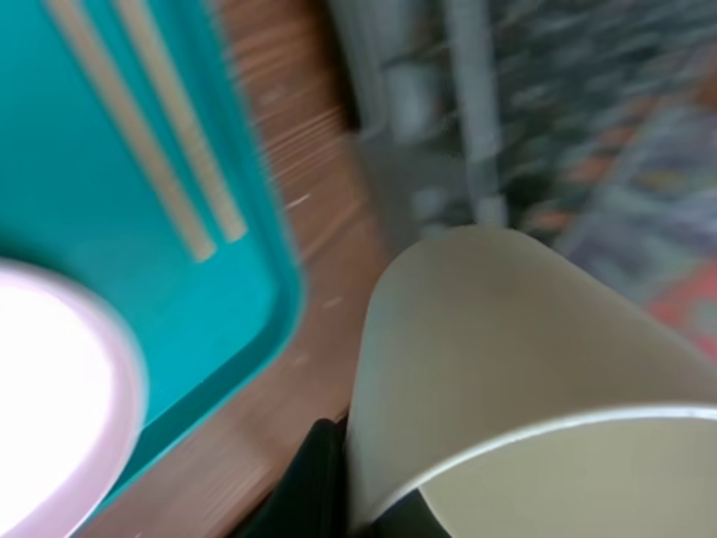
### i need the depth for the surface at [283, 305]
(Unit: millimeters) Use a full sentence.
The estimated depth of the surface at [283, 305] from the camera is 327 millimetres.

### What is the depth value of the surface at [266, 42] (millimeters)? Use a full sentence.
From the viewpoint of this photo, the surface at [266, 42] is 254 millimetres away.

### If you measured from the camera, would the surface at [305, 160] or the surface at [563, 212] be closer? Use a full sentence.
Between the surface at [305, 160] and the surface at [563, 212], the one more in the foreground is the surface at [305, 160].

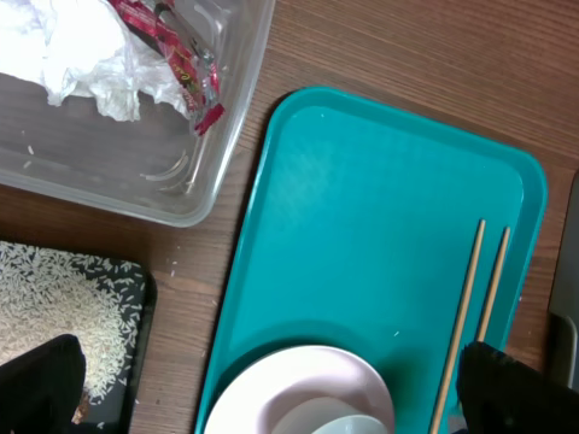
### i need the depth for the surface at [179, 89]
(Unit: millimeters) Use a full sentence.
The estimated depth of the surface at [179, 89] from the camera is 293 millimetres.

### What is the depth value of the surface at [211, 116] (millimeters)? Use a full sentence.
From the viewpoint of this photo, the surface at [211, 116] is 253 millimetres away.

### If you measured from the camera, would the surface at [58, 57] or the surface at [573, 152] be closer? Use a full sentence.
Between the surface at [58, 57] and the surface at [573, 152], the one more in the foreground is the surface at [58, 57].

